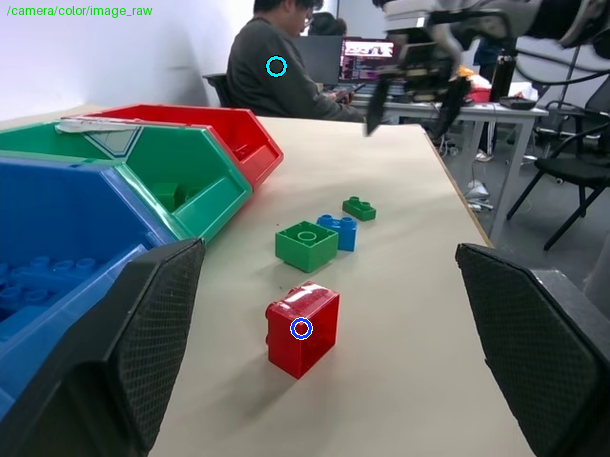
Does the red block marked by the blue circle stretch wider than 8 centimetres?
no

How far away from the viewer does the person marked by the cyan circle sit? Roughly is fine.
104 centimetres

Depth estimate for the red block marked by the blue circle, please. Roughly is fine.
17 centimetres

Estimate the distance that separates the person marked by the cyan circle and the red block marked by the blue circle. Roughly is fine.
100 centimetres

